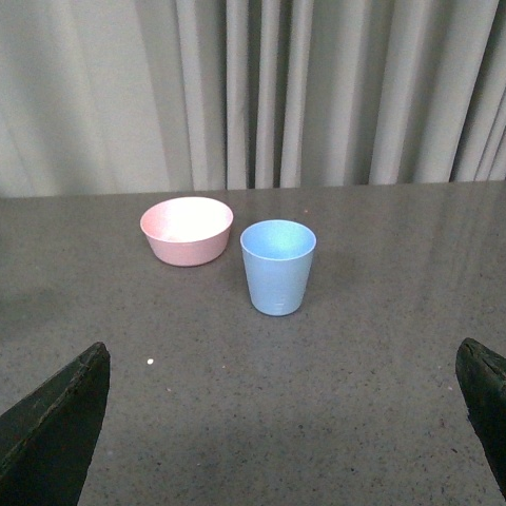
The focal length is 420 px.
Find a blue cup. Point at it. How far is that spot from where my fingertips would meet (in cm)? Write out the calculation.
Where the fingertips would meet: pixel (279, 352), depth ≈ 10.0 cm
Blue cup: pixel (278, 247), depth ≈ 46.6 cm
Forward = object depth - fingertip depth = 46.6 - 10.0 = 36.6 cm
Right of the fingertips ≈ 2.7 cm
Down from the fingertips ≈ -3.4 cm
Distance = √(forward² + right² + down²) = √(36.6² + 2.7² + (-3.4)²) = 36.9 cm
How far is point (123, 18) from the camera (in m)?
0.57
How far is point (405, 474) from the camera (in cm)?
30.3
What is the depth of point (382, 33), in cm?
61.4
